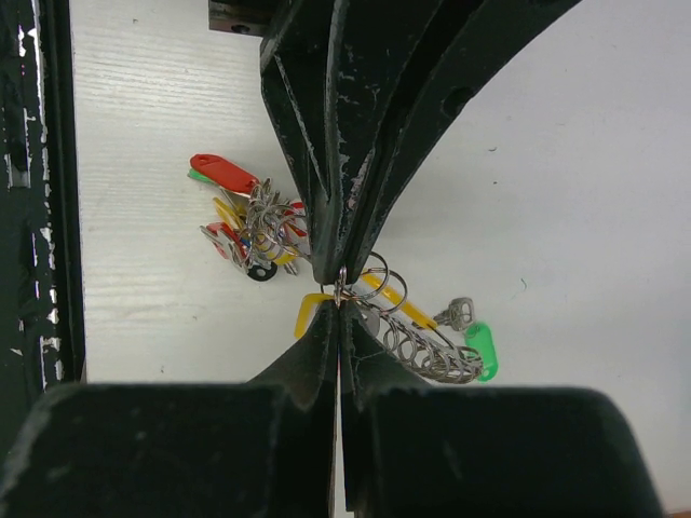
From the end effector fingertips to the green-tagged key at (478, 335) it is 8 inches.
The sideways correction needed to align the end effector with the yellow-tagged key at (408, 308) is 2 inches right.
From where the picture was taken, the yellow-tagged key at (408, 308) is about 12 inches away.
